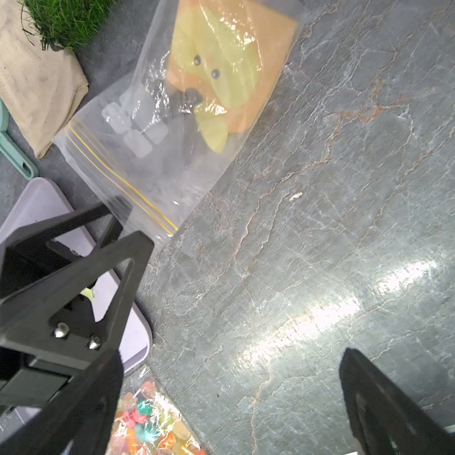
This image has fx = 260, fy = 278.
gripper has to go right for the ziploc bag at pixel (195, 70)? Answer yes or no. no
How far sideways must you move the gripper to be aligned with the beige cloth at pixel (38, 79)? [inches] left by 9.4
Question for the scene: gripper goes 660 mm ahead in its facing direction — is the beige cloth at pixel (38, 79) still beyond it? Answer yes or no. no
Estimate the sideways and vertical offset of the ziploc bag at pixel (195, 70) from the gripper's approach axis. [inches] left by 1.2, up by 3.9
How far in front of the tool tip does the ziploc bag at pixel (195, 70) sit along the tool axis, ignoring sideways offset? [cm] 19.9
